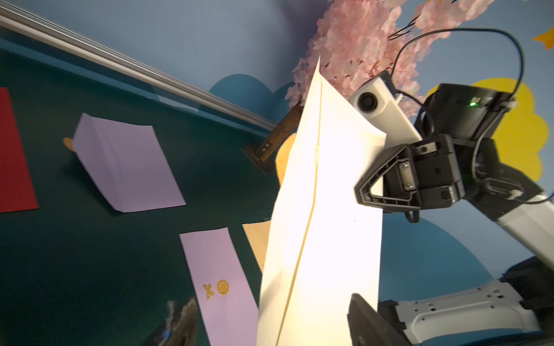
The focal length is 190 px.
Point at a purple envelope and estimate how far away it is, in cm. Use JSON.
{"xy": [222, 289], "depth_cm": 35.2}
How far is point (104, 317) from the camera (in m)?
0.234
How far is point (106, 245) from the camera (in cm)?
27.5
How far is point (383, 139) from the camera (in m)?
0.203
